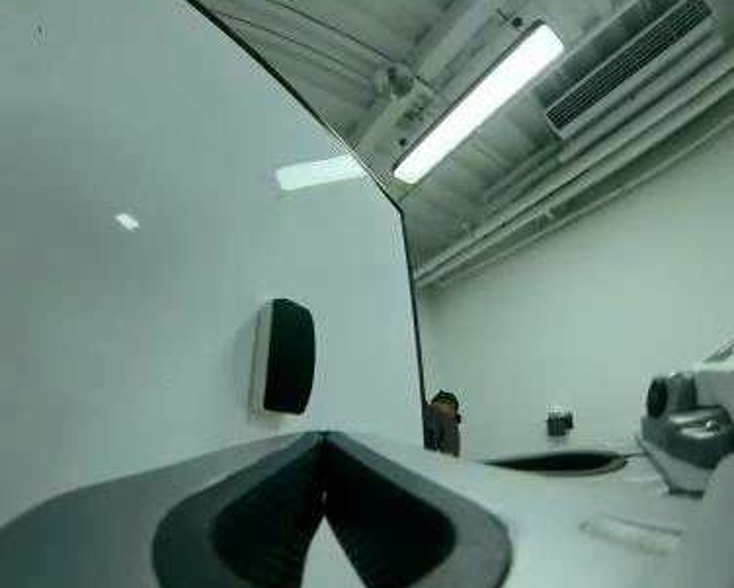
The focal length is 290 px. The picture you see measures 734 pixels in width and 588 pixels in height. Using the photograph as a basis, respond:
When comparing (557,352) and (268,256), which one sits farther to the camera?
(557,352)

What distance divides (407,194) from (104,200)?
6.840ft

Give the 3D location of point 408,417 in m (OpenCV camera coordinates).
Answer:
(0.078, 0.221, 0.510)

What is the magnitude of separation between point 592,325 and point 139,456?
7.609ft

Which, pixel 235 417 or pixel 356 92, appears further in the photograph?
pixel 356 92

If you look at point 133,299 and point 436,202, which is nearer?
point 133,299

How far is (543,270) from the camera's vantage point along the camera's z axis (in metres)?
2.138

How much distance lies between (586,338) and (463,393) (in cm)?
103.7

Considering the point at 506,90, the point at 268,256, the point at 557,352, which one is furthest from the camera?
the point at 557,352

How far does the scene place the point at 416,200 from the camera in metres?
2.199

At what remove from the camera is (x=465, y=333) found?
253.7 centimetres

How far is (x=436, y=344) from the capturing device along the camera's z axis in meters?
2.715

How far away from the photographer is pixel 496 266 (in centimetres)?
247.8

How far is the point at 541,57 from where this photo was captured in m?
1.034

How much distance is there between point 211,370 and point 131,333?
0.239 feet

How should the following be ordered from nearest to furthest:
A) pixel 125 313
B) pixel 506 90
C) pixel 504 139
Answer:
pixel 125 313 → pixel 506 90 → pixel 504 139

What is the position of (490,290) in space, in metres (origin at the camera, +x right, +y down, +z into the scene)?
(1.057, -0.033, 2.460)

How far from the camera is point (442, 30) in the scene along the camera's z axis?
1.075 m

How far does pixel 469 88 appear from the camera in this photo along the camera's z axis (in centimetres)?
120.7

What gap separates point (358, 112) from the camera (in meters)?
1.555

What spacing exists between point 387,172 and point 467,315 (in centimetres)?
140.1

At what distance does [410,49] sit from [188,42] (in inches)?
55.37

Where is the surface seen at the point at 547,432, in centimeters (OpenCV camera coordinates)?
(124.0, 92.5, 177.4)
